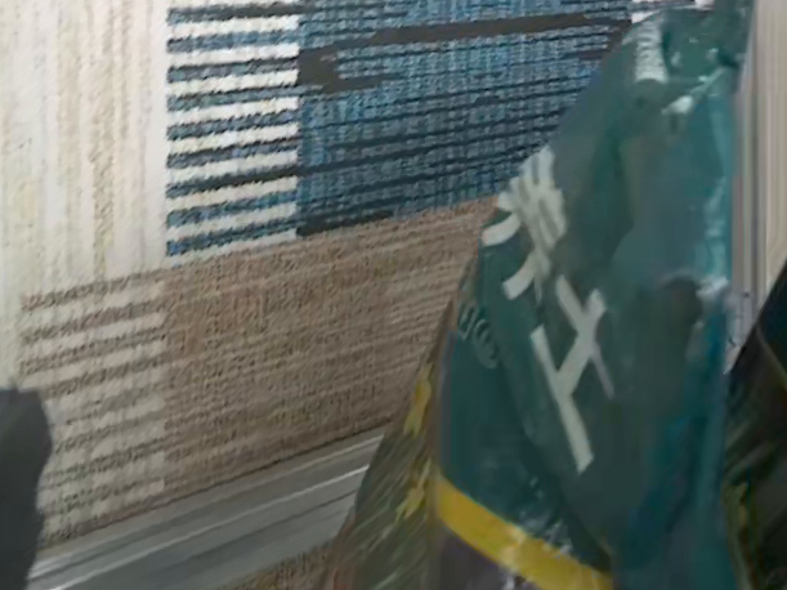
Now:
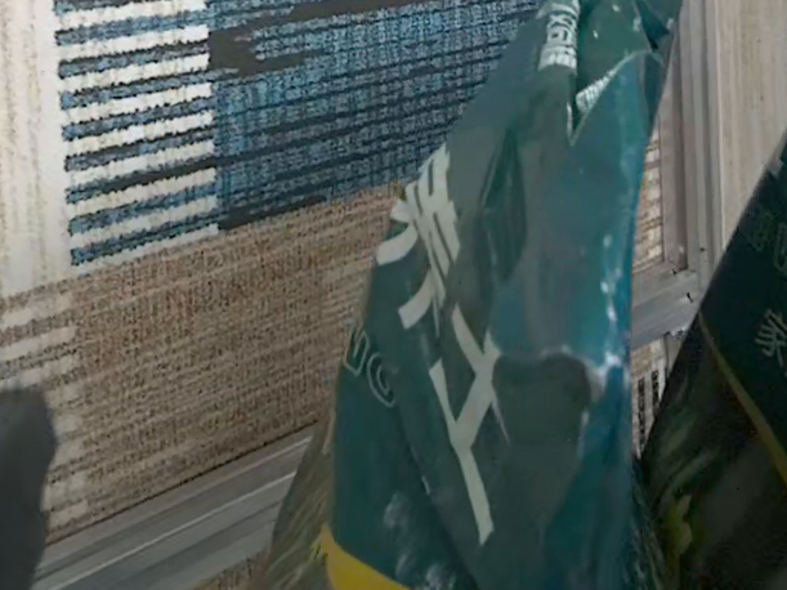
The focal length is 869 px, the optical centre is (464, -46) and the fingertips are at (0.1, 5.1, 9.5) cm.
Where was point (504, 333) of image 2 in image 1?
[610, 289]
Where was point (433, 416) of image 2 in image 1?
[534, 372]
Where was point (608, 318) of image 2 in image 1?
[715, 256]
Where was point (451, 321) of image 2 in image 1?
[555, 289]
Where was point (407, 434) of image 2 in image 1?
[509, 388]
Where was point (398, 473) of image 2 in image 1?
[499, 422]
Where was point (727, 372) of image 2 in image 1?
[782, 375]
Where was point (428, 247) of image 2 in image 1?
[532, 230]
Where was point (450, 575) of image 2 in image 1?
[545, 508]
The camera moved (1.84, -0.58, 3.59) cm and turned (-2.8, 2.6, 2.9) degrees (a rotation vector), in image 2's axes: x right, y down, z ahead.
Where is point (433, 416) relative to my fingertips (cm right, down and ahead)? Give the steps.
Match in image 1: (534, 372)
Lens distortion: small
With the camera's turn undone = (534, 372) rotated by (2.8, -2.6, -2.9) degrees = (513, 317)
Disparity in y = 317 - 416 = -99 px
Pixels from centre = 317 - (-46) = 363 px
Depth = (focal length × move down - pixels from centre × move ahead) / disparity = (869 × (-0.58) - 363 × 3.59) / (-99) = (-504.02 - 1303.17) / (-99) = -1807.19 / (-99) = 18.3 cm
Right of the camera ≈ -0.6 cm
Down from the camera ≈ 9.0 cm
From the fingertips = (right, down, depth) - fingertips = (-0.6, 9.0, 18.3) - (0.1, 5.1, 9.5) = (-0.7, 3.9, 8.8) cm
Between the fingers? no
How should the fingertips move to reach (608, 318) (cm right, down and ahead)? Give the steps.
Match in image 1: (715, 256)
Lens distortion: small
With the camera's turn undone = (715, 256) rotated by (2.8, -2.6, -2.9) degrees = (683, 194)
Disparity in y = 194 - 318 = -124 px
Pixels from centre = 194 - (-46) = 240 px
Depth = (focal length × move down - pixels from centre × move ahead) / disparity = (869 × (-0.58) - 240 × 3.59) / (-124) = (-504.02 - 861.6) / (-124) = -1365.62 / (-124) = 11.0 cm
Right of the camera ≈ 1.8 cm
Down from the camera ≈ 4.3 cm
From the fingertips = (right, down, depth) - fingertips = (1.8, 4.3, 11.0) - (0.1, 5.1, 9.5) = (1.7, -0.8, 1.5) cm
Between the fingers? no
